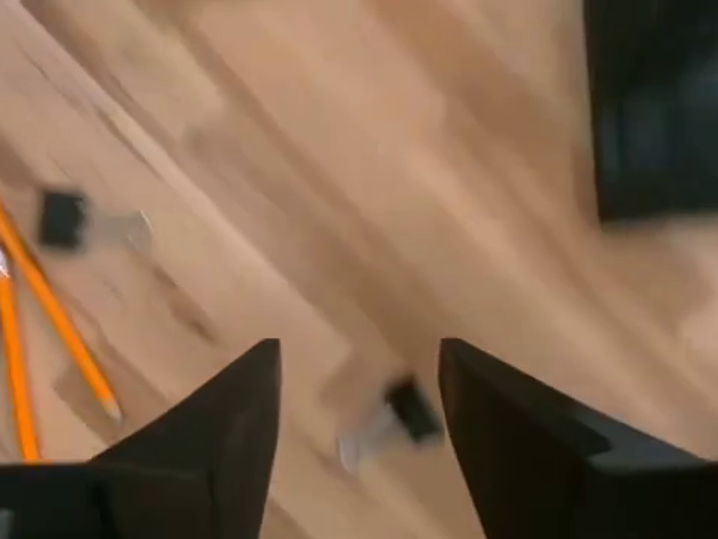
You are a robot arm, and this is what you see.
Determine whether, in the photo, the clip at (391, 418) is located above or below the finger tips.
Below
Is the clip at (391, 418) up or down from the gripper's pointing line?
Down
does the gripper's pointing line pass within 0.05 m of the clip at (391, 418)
No
